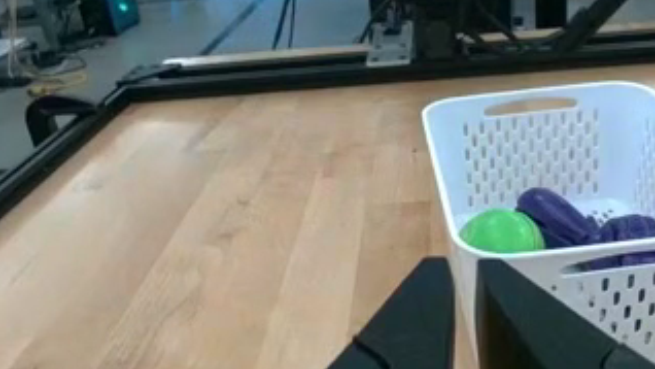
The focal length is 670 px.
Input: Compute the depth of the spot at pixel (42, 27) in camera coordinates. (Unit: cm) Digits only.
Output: 392.3
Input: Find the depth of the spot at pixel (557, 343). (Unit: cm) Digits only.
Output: 7.3
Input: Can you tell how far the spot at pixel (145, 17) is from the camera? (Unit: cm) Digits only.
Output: 440.8
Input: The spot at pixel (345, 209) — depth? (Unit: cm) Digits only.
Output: 49.4
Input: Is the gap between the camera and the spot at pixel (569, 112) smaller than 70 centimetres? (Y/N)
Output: Y
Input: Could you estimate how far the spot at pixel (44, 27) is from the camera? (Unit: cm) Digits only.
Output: 389.8
